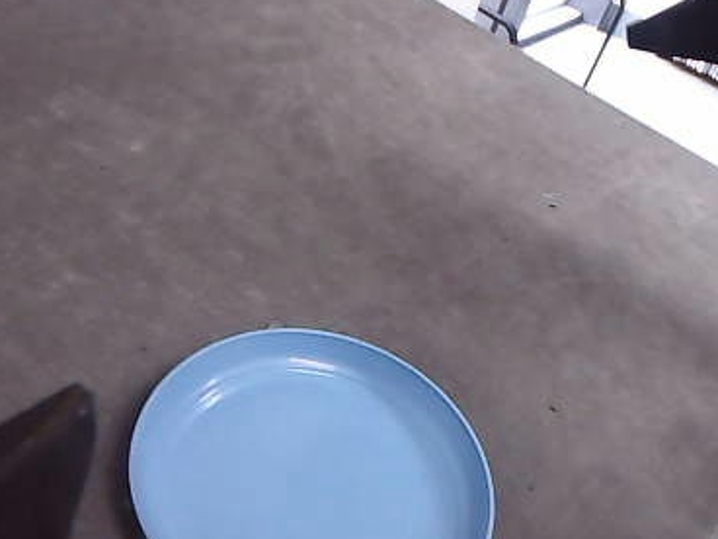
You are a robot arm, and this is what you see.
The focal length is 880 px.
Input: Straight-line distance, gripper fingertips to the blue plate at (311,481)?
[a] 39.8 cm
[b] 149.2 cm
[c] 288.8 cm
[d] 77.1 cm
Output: a
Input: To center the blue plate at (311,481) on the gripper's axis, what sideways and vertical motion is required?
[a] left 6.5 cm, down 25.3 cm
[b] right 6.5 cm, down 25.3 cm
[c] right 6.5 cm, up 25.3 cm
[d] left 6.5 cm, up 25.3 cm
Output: a
